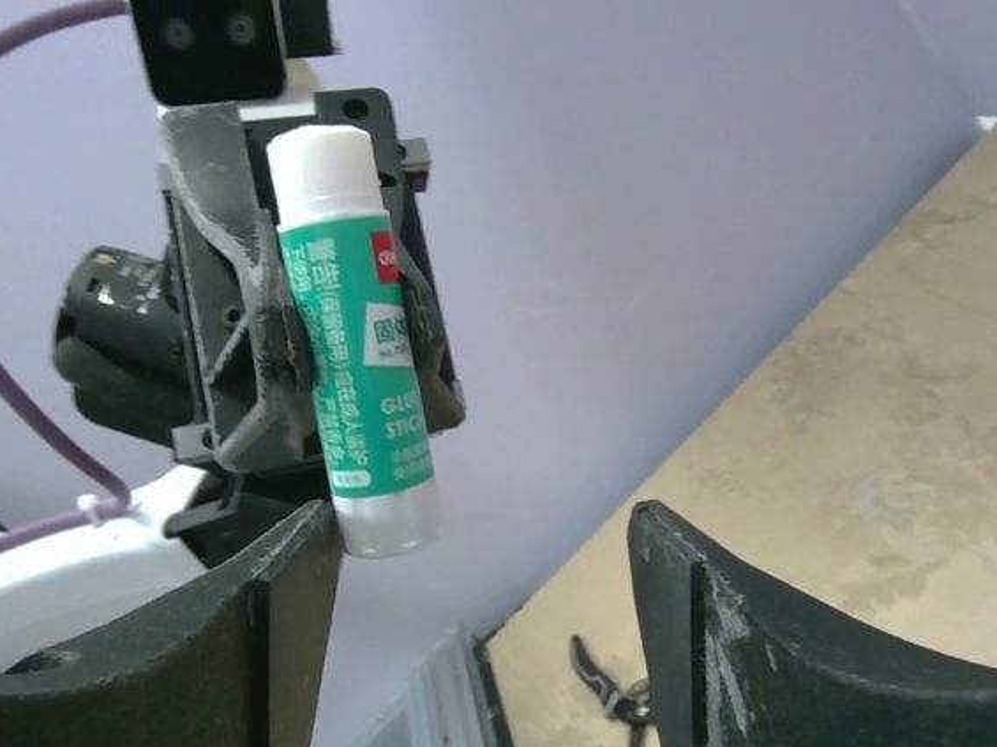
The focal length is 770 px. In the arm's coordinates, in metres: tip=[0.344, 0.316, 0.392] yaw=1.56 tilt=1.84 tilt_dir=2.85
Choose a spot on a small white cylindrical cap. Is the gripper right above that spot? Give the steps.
Small white cylindrical cap: pixel (325, 172)
Going straight down, the gripper lands at: (482, 569)
Error right in the picture ≈ 0.032 m (as if seen from straight overhead; perspective puts the point's pixel left of the landing spot)
Error up in the picture ≈ 0.018 m
Picture right, in the arm's axes = (cos(yaw), sin(yaw)) = (cos(1.56), sin(1.56)) = (0.011, 1.000)
Picture up, in the arm's axes = (-sin(yaw), cos(yaw)) = (-1.000, 0.011)
Move = error right × picture right + error up × picture up = 0.032 × (0.011, 1.000) + 0.018 × (-1.000, 0.011) = (-0.018, 0.032) m
Goal = tip + move = (0.344, 0.316) + (-0.018, 0.032) = (0.326, 0.348) m
Length of the move = √((-0.018)² + 0.032²) = 0.037 m
Lined up (within 0.02 m)? 0.037 ≥ 0.02, so no
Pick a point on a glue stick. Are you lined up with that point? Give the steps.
Glue stick: pixel (339, 255)
Going straight down, the gripper lands at: (482, 569)
Error right in the picture ≈ 0.025 m (as if seen from straight overhead; perspective puts the point's pixel left of the landing spot)
Error up in the picture ≈ 0.010 m
Picture right, in the arm's axes = (cos(yaw), sin(yaw)) = (cos(1.56), sin(1.56)) = (0.011, 1.000)
Picture up, in the arm's axes = (-sin(yaw), cos(yaw)) = (-1.000, 0.011)
Move = error right × picture right + error up × picture up = 0.025 × (0.011, 1.000) + 0.010 × (-1.000, 0.011) = (-0.010, 0.025) m
Goal = tip + move = (0.344, 0.316) + (-0.010, 0.025) = (0.334, 0.341) m
Length of the move = √((-0.010)² + 0.025²) = 0.027 m
Lined up (within 0.02 m)? 0.027 ≥ 0.02, so no
